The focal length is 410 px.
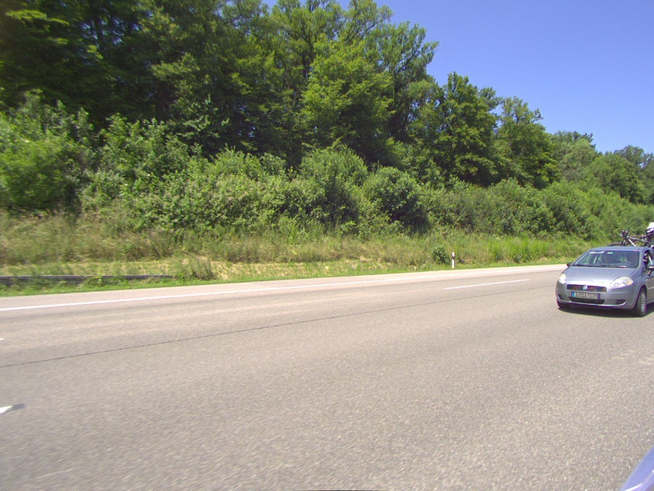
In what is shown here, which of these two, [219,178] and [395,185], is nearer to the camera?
[219,178]

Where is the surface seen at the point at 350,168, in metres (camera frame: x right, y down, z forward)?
(2.08, -6.47, 35.29)

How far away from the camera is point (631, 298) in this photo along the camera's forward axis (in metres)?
8.09

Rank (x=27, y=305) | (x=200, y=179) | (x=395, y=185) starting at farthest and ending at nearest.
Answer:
1. (x=395, y=185)
2. (x=200, y=179)
3. (x=27, y=305)

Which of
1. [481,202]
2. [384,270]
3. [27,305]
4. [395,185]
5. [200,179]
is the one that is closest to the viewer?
[27,305]

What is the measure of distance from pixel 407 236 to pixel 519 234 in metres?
17.6

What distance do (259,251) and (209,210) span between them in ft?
10.9

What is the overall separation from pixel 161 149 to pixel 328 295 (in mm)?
17061

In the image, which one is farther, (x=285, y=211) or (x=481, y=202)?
(x=481, y=202)

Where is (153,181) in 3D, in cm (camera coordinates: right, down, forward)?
(-891, -314, 2120)

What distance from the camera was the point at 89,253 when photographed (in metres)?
16.9

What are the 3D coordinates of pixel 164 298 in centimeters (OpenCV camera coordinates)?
(-465, 144, 1185)

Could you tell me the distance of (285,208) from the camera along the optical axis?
80.9 ft

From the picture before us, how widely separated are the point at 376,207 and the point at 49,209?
64.8ft

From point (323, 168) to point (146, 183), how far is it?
1051 cm

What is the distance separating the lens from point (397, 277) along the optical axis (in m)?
18.7

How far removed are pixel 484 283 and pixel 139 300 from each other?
39.7 feet

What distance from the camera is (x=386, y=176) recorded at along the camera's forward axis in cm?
2967

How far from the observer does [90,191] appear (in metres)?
19.5

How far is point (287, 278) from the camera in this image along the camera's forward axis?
18.7 metres

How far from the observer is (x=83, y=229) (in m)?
17.7

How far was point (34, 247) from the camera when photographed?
16.0 metres

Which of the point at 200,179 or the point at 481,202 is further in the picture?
the point at 481,202
